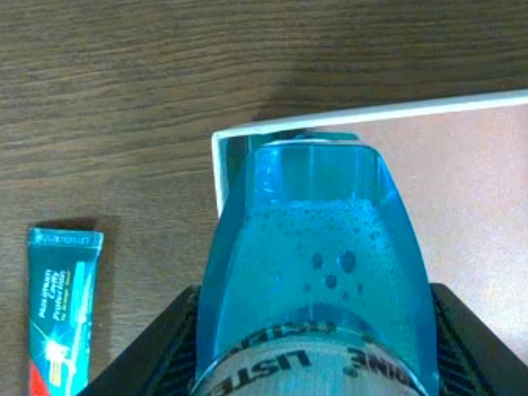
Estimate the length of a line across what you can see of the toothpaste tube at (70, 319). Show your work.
True size ≈ 2.7 cm
Opposite edges: (29, 319), (93, 319)
Apparent size = 93 - 29 = 64 px
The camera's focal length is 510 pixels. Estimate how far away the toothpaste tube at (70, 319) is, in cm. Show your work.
Distance = focal length × true size / apparent size = 510 × 2.7 / 64 = 21.5 cm
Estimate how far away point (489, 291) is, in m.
0.23
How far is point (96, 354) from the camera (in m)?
0.23
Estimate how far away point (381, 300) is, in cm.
7.6
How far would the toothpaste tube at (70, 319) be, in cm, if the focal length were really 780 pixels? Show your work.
Distance = focal length × true size / apparent size = 780 × 2.7 / 64 = 32.9 cm
